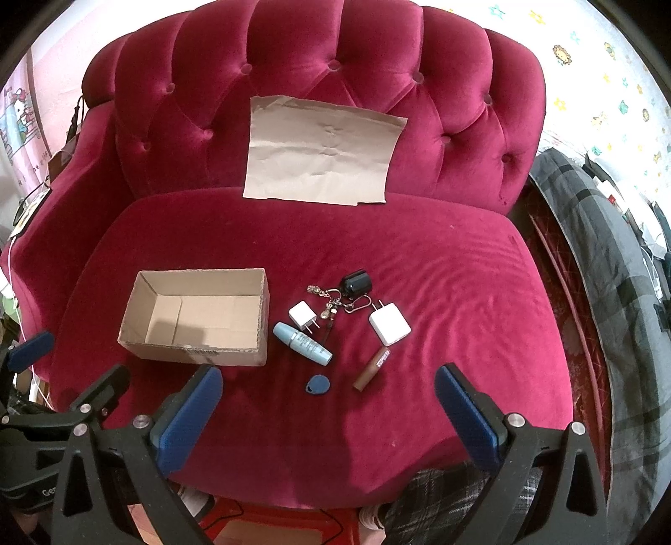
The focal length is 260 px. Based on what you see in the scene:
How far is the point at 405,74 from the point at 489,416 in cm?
58.7

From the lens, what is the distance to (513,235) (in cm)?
53.1

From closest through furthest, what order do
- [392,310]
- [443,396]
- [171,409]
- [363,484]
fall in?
[171,409]
[443,396]
[363,484]
[392,310]

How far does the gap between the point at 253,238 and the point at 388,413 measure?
367 millimetres

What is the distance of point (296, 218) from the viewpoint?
48.6 centimetres

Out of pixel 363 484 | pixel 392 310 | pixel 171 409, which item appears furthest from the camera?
pixel 392 310

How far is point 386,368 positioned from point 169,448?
1.062 feet

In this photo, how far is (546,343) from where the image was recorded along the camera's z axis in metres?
0.38

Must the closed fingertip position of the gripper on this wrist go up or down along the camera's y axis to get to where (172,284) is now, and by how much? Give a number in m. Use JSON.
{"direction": "up", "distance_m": 0.047}

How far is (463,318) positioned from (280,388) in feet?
1.03

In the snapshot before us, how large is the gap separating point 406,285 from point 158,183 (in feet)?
2.11

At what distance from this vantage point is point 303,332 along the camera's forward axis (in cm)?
36.9

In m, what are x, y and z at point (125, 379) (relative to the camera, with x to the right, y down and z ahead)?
(-0.130, 0.056, 0.117)

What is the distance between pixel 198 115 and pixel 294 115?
0.23m

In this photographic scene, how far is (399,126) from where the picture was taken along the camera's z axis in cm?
42.8

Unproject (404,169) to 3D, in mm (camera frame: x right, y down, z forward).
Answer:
(163, -275, 522)

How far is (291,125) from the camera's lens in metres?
0.43

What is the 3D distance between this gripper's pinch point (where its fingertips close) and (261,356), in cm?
20.4

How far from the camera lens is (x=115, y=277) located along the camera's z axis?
38.4cm

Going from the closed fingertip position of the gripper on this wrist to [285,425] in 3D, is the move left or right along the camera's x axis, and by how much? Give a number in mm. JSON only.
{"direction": "left", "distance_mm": 62}

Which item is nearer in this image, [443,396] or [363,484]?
[443,396]

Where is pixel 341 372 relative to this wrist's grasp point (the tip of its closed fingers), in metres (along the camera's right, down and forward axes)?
(0.011, 0.075, 0.214)

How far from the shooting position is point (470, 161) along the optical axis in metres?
0.49

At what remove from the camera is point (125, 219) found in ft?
1.56

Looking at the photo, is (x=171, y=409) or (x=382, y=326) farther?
(x=382, y=326)

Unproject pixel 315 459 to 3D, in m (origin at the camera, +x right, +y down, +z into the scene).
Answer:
(-0.021, 0.216, 0.280)
